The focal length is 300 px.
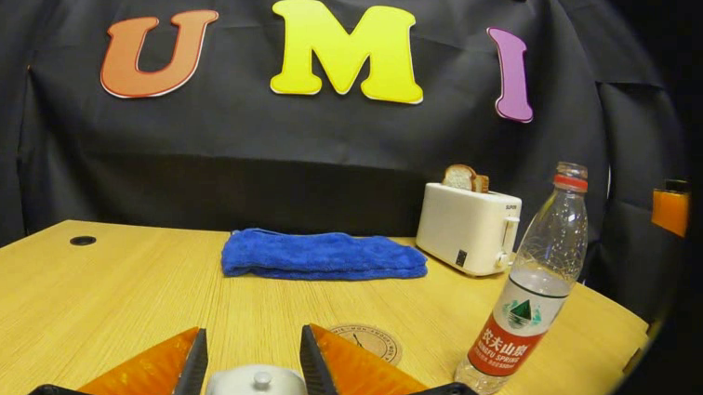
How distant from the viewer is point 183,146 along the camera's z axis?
52.8cm

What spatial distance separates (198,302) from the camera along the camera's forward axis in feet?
0.94

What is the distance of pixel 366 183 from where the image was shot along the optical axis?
617 mm

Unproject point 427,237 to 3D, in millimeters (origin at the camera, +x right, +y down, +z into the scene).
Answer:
(155, 86, 579)

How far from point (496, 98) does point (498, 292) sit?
0.51m

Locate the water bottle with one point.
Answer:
(530, 290)

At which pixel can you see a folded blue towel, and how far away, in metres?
(324, 256), 0.427 metres

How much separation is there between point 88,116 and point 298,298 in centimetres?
65.6

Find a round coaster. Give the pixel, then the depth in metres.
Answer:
(369, 339), 0.271 metres

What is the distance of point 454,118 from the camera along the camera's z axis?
63.7cm

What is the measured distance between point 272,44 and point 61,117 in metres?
0.56

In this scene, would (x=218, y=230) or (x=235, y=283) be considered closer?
(x=235, y=283)

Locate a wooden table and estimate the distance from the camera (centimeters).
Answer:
(37, 318), 14.5 centimeters

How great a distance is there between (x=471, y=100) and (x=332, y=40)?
1.160ft

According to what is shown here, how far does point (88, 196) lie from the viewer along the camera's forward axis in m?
0.50

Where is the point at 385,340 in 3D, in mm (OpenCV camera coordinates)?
(45, 161, 272)

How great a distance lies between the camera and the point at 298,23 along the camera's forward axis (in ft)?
1.86

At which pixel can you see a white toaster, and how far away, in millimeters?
(468, 226), 480 millimeters

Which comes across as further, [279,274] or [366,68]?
[366,68]

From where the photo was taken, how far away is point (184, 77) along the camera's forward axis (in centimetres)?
52.6

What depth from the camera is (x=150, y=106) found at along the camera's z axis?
0.51 m
